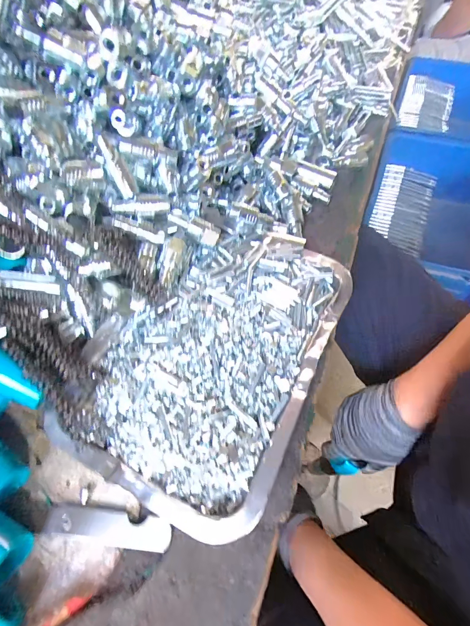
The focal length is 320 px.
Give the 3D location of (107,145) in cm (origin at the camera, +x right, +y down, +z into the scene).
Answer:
(-11.0, -14.5, 27.5)

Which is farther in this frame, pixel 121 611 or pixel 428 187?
pixel 428 187

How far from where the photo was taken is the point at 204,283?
29.5 centimetres

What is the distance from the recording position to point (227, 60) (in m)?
0.325

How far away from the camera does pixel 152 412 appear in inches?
9.61

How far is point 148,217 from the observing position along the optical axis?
0.993 ft

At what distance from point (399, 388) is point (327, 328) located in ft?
0.541

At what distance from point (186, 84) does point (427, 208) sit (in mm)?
691

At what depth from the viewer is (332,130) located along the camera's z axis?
43.0 cm

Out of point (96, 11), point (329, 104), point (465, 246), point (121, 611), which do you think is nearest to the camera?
point (121, 611)

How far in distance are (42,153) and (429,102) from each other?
3.397 feet

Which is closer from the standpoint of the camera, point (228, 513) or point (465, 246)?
point (228, 513)

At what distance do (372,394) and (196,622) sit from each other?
284mm

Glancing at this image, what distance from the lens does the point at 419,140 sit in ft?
2.464

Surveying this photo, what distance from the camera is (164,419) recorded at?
0.792ft

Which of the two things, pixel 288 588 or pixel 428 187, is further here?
pixel 428 187

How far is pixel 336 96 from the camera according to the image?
0.437 m

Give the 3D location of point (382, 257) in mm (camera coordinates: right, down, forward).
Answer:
(221, -84, 478)

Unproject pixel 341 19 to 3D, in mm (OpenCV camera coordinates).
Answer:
(164, -452, 490)

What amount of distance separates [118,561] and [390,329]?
0.427 metres

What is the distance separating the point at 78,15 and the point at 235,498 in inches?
17.17

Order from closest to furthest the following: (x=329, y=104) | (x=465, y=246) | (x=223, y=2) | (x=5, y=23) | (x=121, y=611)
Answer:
(x=121, y=611), (x=5, y=23), (x=223, y=2), (x=329, y=104), (x=465, y=246)

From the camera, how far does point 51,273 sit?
26.5cm
